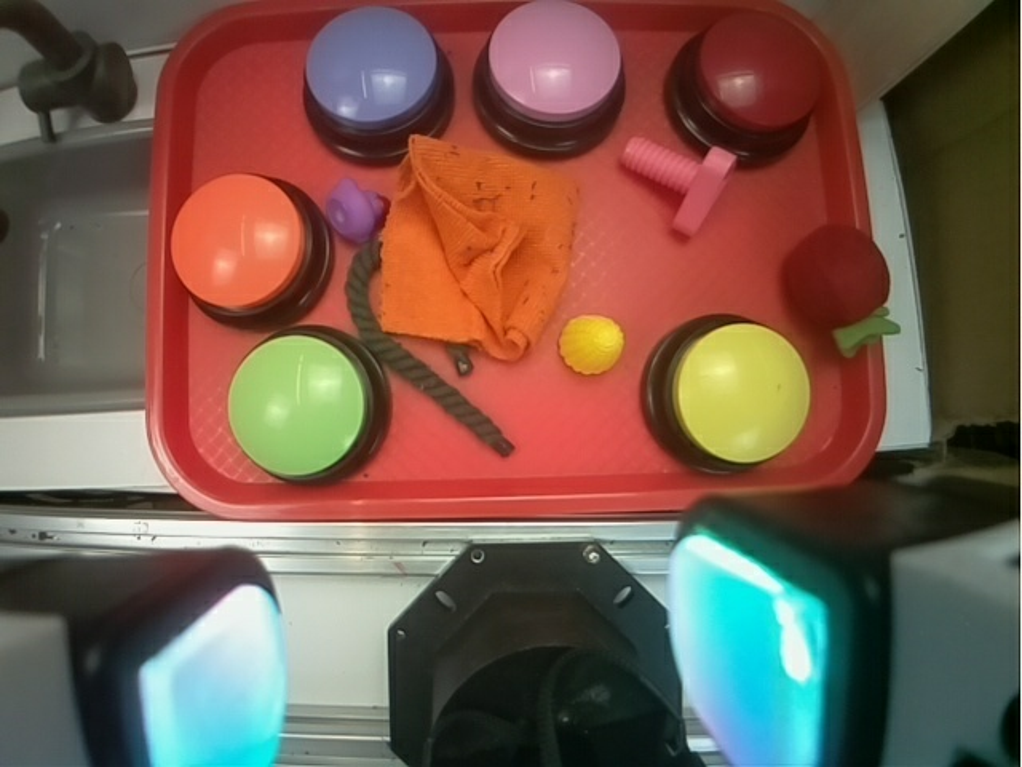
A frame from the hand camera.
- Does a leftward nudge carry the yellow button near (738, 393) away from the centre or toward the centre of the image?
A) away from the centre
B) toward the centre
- B)
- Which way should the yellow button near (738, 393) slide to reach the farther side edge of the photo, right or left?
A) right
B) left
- B)
